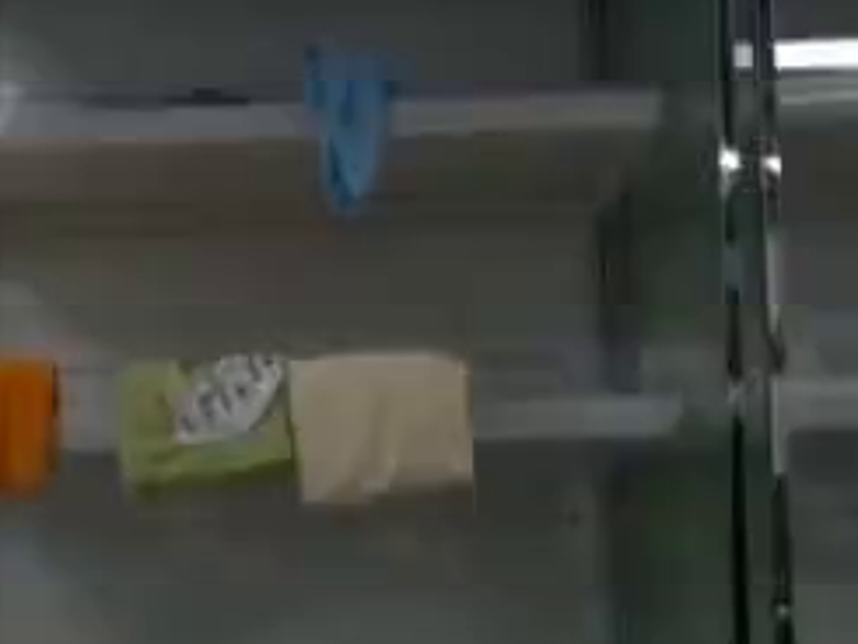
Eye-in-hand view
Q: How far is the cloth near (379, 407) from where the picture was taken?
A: 125 centimeters
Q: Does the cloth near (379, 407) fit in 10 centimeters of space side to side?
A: no
